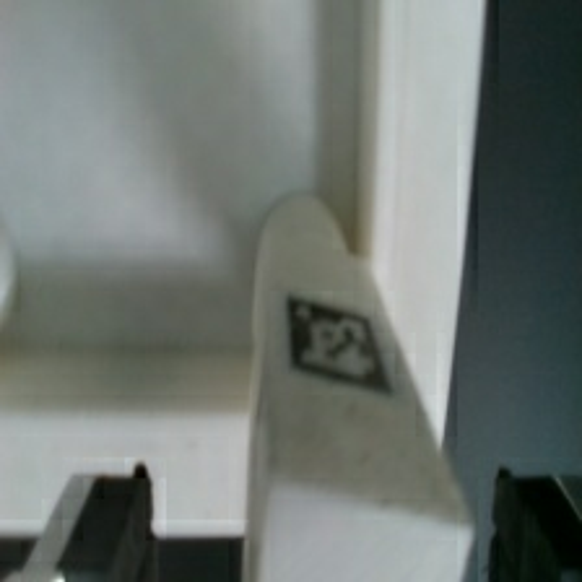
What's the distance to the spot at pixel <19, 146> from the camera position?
5.2 in
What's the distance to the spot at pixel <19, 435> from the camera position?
4.9 in
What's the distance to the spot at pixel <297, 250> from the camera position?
4.5 in
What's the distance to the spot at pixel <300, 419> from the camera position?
2.7 in
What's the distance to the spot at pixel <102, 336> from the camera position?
5.7 in
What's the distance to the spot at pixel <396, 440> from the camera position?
2.8 in
